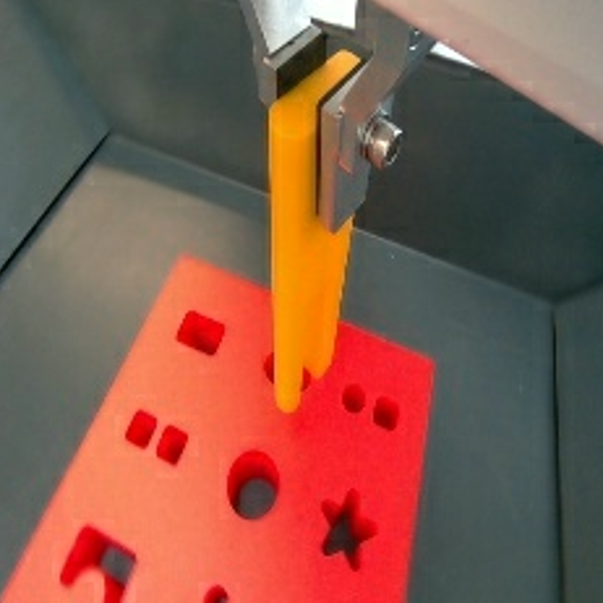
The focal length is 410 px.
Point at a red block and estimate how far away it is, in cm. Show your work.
Position in the image: (152, 507)
Edges: (91, 426), (408, 560)
Apparent size = √((408 − 91)² + (560 − 426)²) = 344 px
Real size ≈ 22.8 cm
Depth = focal length × real size / apparent size = 410 × 22.8 / 344 = 27.2 cm
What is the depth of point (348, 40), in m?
0.366
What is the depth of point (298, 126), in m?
0.124
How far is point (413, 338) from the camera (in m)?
0.393
